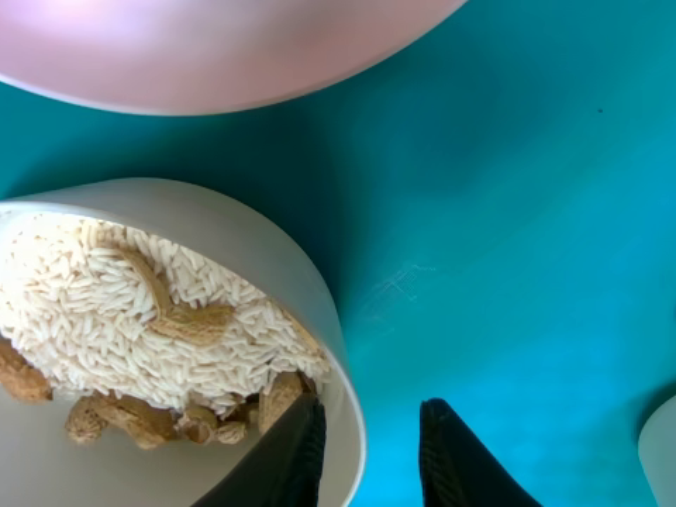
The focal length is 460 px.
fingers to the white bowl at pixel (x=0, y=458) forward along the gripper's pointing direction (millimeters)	20
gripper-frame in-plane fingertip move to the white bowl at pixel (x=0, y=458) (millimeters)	106 to the left, then 37 down
